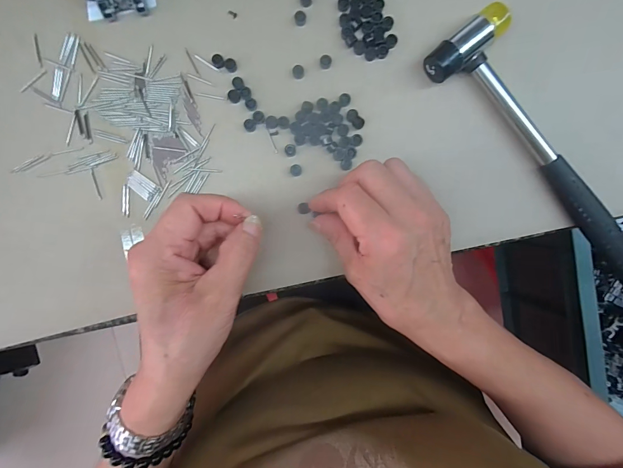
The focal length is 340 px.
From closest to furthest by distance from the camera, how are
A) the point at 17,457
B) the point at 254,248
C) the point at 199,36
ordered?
the point at 254,248 → the point at 199,36 → the point at 17,457

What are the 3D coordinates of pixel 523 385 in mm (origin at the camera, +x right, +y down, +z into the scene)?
(156, 111, 248)

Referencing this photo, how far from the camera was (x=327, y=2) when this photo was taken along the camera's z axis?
0.255m

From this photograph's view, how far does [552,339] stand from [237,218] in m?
0.517

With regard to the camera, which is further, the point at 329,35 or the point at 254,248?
the point at 329,35

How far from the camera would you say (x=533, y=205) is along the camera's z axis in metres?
0.270

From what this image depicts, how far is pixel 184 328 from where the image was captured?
7.61 inches

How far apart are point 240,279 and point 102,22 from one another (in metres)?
0.224

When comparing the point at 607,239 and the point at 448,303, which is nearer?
the point at 448,303

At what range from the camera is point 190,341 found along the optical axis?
0.195 metres

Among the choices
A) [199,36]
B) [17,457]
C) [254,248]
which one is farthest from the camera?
[17,457]

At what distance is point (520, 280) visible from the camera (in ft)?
1.680

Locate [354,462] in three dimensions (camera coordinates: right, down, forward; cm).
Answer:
(2.5, 13.2, 19.6)

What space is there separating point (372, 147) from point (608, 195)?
34.6 centimetres

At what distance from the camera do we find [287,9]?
25.7cm

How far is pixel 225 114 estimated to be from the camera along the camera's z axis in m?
0.260

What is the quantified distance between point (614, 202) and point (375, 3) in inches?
14.72

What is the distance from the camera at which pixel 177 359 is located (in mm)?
193

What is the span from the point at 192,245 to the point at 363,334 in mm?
176

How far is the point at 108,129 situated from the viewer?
0.257 meters

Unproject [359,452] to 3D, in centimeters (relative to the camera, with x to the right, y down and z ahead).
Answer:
(2.8, 12.9, 20.0)

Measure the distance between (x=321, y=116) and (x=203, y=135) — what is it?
9.2 centimetres
